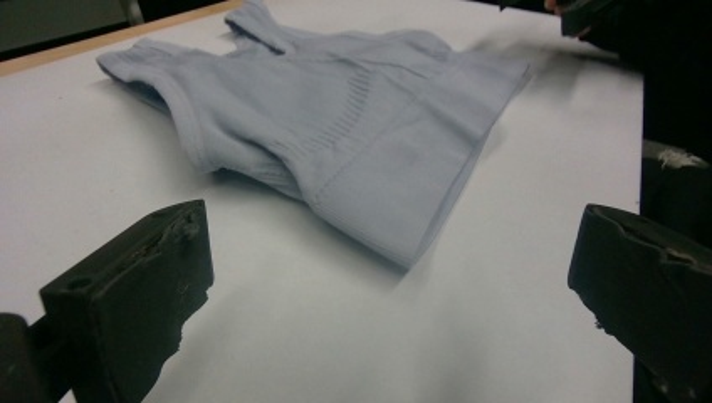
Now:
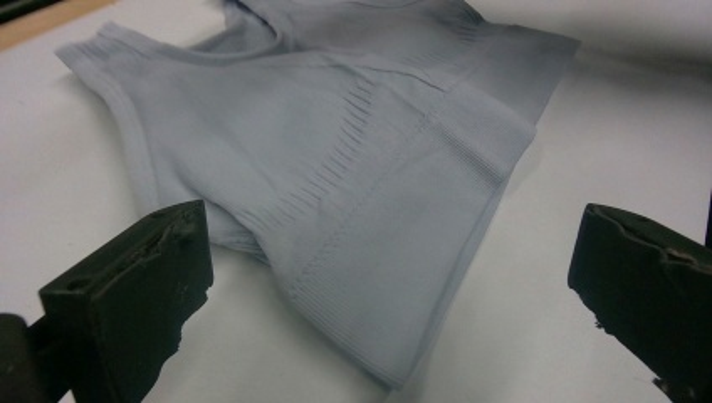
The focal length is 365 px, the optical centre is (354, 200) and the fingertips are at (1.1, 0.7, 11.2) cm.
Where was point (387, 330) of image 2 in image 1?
[394, 227]
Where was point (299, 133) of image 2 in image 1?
[313, 102]
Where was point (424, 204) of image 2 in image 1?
[416, 153]
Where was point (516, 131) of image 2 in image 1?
[486, 108]
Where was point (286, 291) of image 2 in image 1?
[311, 199]
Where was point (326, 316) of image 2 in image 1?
[345, 215]
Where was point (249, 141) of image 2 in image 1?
[273, 106]
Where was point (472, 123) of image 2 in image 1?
[450, 101]
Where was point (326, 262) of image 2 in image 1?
[343, 180]
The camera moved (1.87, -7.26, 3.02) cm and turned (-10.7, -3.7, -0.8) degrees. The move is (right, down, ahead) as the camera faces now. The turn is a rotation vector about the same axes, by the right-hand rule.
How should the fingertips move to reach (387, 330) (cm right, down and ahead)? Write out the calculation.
In image 1: (394, 227)
Lens distortion: small
With the camera's turn undone = (394, 227) rotated by (10.7, 3.7, 0.8) degrees = (418, 159)
Parallax in y = 159 − 330 = -171 px
Pixels from centre = 159 − 200 = -41 px
Depth = (focal length × move down − pixels from centre × move ahead) ÷ parallax = (365 × (-7.26) − (-41) × 3.02) ÷ (-171) = (-2649.9 − (-123.82)) ÷ (-171) = -2526.08 ÷ (-171) = 14.8 cm
Right of the camera = (x − centre x) × depth ÷ focal length = (387 − 354) × 14.8 ÷ 365 = 1.3 cm
Down from the camera = (y − centre y) × depth ÷ focal length = (330 − 200) × 14.8 ÷ 365 = 5.3 cm
From the fingertips = (right, down, depth) − fingertips = (1.3, 5.3, 14.8) − (1.1, 0.7, 11.2) = (0.2, 4.6, 3.6) cm
Is that point where the fingertips would close? no
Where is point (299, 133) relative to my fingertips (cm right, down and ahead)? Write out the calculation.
In image 1: (313, 102)
Lens distortion: small
With the camera's turn undone = (313, 102) rotated by (10.7, 3.7, 0.8) degrees = (337, 24)
Parallax in y = 24 − 133 = -109 px
Pixels from centre = 24 − 200 = -176 px
Depth = (focal length × move down − pixels from centre × move ahead) ÷ parallax = (365 × (-7.26) − (-176) × 3.02) ÷ (-109) = (-2649.9 − (-531.52)) ÷ (-109) = -2118.38 ÷ (-109) = 19.4 cm
Right of the camera = (x − centre x) × depth ÷ focal length = (299 − 354) × 19.4 ÷ 365 = -2.9 cm
Down from the camera = (y − centre y) × depth ÷ focal length = (133 − 200) × 19.4 ÷ 365 = -3.6 cm
From the fingertips = (right, down, depth) − fingertips = (-2.9, -3.6, 19.4) − (1.1, 0.7, 11.2) = (-4.0, -4.3, 8.2) cm
Is that point where the fingertips would close? no
